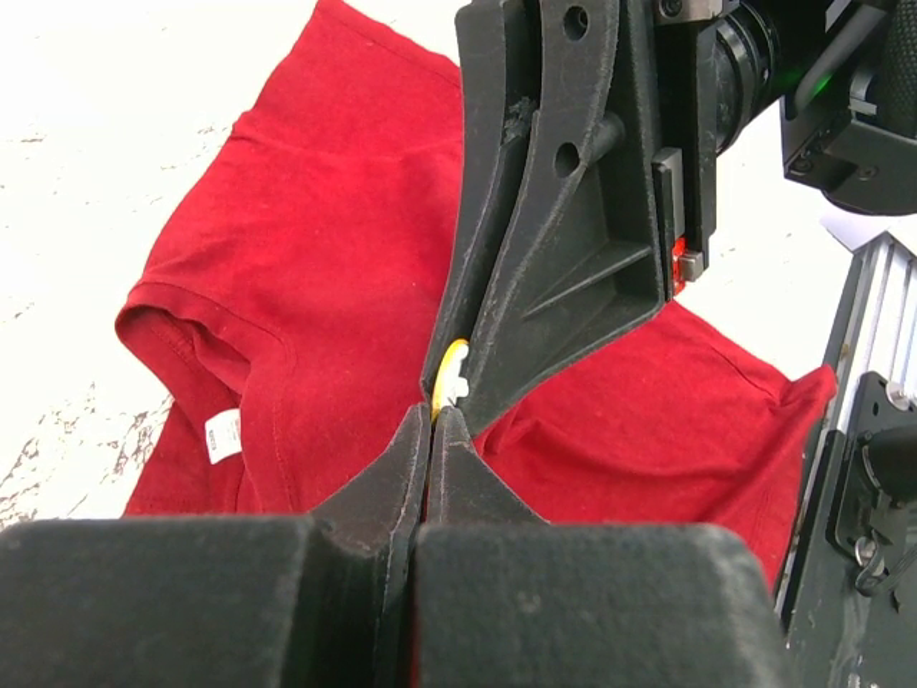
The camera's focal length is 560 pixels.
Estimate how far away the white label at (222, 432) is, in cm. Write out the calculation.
Physical span ≈ 2.5 cm
Endpoints: (222, 412), (224, 458)
Apparent span = sqrt((224 - 222)^2 + (458 - 412)^2) = 46 px
Distance = focal length * physical span / apparent span = 560 * 2.5 / 46 = 30.4 cm
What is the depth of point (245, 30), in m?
0.42
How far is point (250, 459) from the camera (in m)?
0.30
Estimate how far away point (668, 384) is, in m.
0.44
